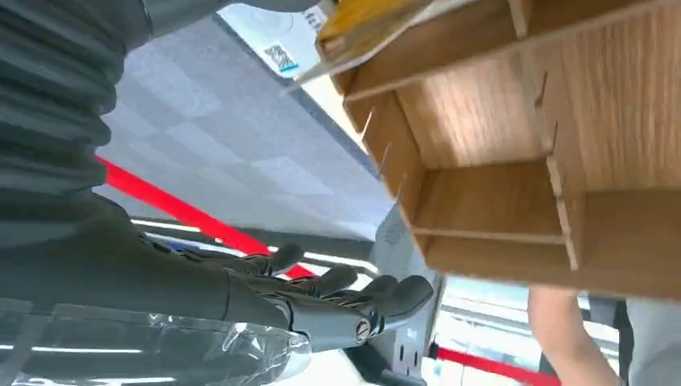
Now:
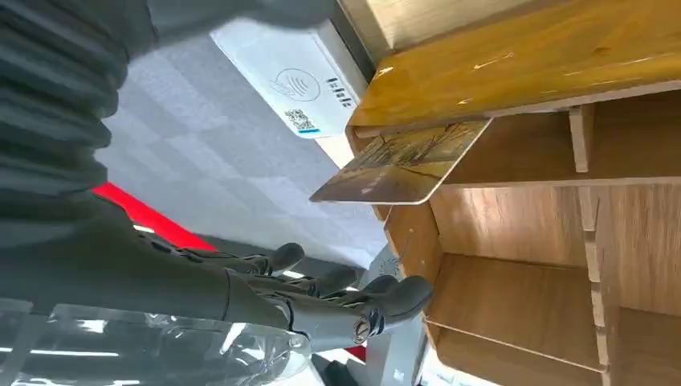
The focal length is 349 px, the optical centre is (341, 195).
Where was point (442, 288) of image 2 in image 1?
[425, 200]
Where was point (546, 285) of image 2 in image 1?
[518, 179]
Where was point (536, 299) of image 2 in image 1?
[509, 193]
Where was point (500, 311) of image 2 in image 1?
[477, 209]
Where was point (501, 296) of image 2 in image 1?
[478, 196]
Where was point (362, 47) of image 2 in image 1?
out of view
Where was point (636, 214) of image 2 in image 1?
[589, 91]
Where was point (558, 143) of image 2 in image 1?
[504, 20]
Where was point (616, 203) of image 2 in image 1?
[570, 84]
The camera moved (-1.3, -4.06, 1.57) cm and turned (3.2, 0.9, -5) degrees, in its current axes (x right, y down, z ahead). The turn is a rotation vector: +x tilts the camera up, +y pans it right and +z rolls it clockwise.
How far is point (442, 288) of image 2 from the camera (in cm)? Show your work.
In image 1: (425, 200)
Lens distortion: small
Corrected for the turn = (425, 200) rotated by (-3.2, -0.9, 5) degrees = (418, 227)
Shift in y = 227 − 288 = -61 px
Pixels from centre = 227 − 195 = 32 px
Depth = (focal length × move down − pixels from centre × move ahead) ÷ shift = (349 × (-4.06) − 32 × 1.57) ÷ (-61) = (-1416.94 − 50.24) ÷ (-61) = -1467.18 ÷ (-61) = 24.1 cm
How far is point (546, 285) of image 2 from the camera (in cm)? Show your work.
In image 1: (518, 179)
Lens distortion: small
Corrected for the turn = (518, 179) rotated by (-3.2, -0.9, 5) degrees = (511, 214)
Shift in y = 214 − 285 = -71 px
Pixels from centre = 214 − 195 = 19 px
Depth = (focal length × move down − pixels from centre × move ahead) ÷ shift = (349 × (-4.06) − 19 × 1.57) ÷ (-71) = (-1416.94 − 29.83) ÷ (-71) = -1446.77 ÷ (-71) = 20.4 cm
